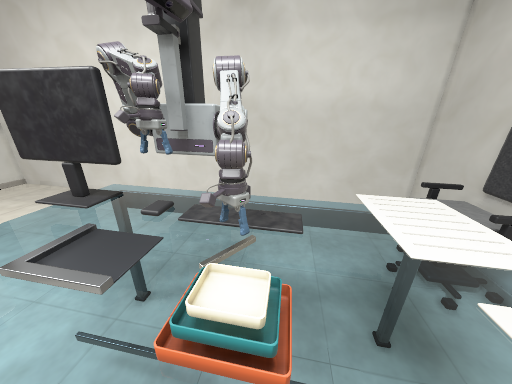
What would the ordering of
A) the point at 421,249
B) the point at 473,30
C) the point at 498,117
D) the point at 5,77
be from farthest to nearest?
the point at 473,30 > the point at 498,117 > the point at 5,77 > the point at 421,249

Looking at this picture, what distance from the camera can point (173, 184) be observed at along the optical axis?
281.7 cm

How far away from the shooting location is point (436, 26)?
174.2 centimetres

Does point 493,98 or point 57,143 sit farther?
point 493,98

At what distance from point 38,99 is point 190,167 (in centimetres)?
197.7

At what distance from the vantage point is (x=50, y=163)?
3087 mm

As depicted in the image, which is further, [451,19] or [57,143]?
[451,19]

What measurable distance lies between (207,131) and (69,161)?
0.58 m

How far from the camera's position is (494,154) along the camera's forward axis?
1.38 meters

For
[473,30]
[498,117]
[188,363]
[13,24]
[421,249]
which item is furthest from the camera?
[13,24]

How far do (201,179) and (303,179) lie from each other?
1.42m

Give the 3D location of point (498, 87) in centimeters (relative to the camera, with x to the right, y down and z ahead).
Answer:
(178.1, -76.7, 138.8)

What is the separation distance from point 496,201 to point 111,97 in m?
4.04

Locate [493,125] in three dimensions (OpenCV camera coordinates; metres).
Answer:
(1.761, -0.493, 1.402)

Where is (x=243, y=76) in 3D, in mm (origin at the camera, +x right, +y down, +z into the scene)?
(-34, -313, 512)

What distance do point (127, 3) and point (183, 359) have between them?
3265mm

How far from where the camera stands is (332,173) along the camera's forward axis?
2359 mm

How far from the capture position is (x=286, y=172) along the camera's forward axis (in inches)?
96.71

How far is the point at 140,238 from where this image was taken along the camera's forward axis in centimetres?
54.8

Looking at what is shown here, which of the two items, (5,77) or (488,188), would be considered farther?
(488,188)

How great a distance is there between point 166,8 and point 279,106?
1761 mm

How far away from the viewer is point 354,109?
2.08 meters

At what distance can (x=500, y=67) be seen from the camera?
54.53 inches
